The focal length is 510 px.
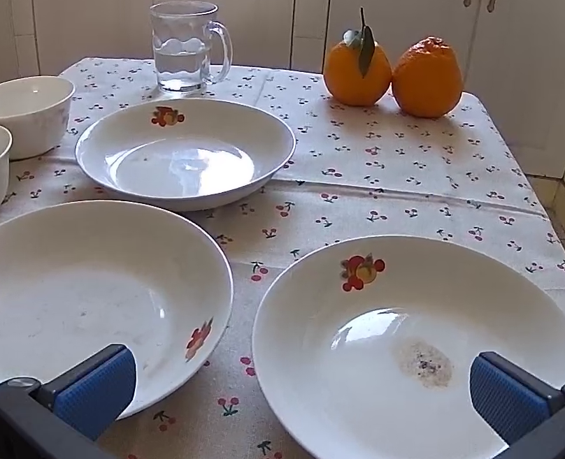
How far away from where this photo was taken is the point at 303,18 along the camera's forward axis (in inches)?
48.62

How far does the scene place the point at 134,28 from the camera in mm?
1283

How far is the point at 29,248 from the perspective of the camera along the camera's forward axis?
1.022 ft

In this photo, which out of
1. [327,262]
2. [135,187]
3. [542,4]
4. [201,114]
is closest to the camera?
[327,262]

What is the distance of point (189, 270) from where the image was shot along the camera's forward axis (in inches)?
11.98

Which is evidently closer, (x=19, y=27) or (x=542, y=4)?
(x=542, y=4)

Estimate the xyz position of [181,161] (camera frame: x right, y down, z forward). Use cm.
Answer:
(-8.7, -5.8, 44.1)

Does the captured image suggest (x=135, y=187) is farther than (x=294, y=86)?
No

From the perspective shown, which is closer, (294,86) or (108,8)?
(294,86)

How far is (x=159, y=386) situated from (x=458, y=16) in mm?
1227

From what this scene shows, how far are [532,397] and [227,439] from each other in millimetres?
173

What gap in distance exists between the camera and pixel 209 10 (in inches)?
22.31

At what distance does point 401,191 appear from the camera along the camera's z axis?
435 mm

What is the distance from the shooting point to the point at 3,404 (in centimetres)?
7.6

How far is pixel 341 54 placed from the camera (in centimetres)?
55.0

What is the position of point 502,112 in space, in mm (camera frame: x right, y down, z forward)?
(599, -322, 1315)

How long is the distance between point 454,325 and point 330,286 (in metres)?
0.08

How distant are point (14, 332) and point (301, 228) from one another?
0.21 meters

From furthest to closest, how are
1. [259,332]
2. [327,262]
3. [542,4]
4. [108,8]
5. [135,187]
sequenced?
[108,8] → [542,4] → [135,187] → [327,262] → [259,332]

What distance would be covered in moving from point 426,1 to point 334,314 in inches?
43.93

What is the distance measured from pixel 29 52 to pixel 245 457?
4.804 ft

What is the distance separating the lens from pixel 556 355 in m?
0.25

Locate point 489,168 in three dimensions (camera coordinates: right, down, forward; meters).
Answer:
(0.203, -0.061, 0.485)
